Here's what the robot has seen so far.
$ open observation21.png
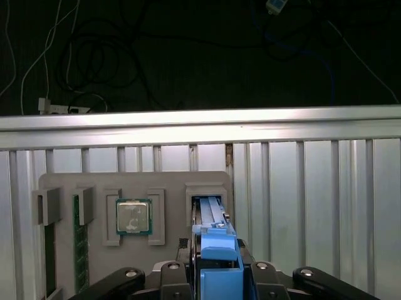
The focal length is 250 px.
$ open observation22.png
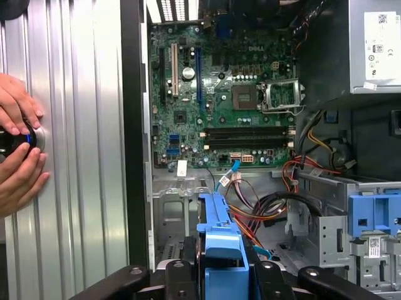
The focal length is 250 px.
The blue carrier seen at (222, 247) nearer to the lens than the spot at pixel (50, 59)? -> yes
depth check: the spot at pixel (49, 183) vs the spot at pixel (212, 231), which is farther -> the spot at pixel (49, 183)
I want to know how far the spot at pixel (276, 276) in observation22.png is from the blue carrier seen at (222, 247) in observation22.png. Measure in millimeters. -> 28 mm
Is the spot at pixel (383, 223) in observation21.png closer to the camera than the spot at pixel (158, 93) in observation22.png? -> yes
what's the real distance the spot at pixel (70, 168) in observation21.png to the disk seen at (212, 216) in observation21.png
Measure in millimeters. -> 180 mm
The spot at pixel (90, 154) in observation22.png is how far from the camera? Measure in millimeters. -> 434 mm
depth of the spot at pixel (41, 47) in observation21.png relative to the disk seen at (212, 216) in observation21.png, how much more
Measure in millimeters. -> 933 mm
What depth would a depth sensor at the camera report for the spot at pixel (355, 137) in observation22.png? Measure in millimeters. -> 424 mm
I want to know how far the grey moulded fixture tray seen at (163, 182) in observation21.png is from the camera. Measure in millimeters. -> 262 mm
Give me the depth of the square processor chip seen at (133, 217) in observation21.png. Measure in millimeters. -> 252 mm
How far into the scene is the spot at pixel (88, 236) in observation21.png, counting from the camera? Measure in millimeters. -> 261 mm
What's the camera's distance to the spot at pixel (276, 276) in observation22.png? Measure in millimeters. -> 102 mm
